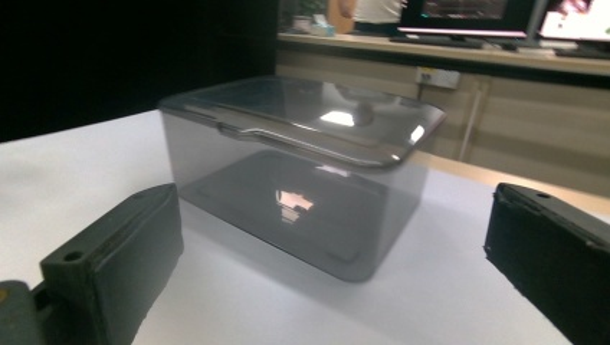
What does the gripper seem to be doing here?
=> It seems to be approaching the closed plastic box on the table with its fingers open, perhaps to handle it.
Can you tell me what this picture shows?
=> A translucent grey plastic box with a lid sits on a white table between two dark gripper fingers, with monitors on a desk in the background.
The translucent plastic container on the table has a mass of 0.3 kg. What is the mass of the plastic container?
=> The plastic container has a mass of 0.3 kg.
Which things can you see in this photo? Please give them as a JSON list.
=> ["translucent grey plastic box", "lid", "white table", "gripper fingers", "monitors", "desk", "wall socket", "person in the background"]
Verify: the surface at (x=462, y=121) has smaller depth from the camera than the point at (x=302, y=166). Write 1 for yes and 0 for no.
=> 0
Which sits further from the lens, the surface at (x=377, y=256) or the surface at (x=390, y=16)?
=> Given the surface at (x=390, y=16) and the surface at (x=377, y=256), the farther one from the lens is the surface at (x=390, y=16).
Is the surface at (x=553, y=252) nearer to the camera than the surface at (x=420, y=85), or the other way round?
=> Between the surface at (x=420, y=85) and the surface at (x=553, y=252), the lens is nearest to the surface at (x=553, y=252).
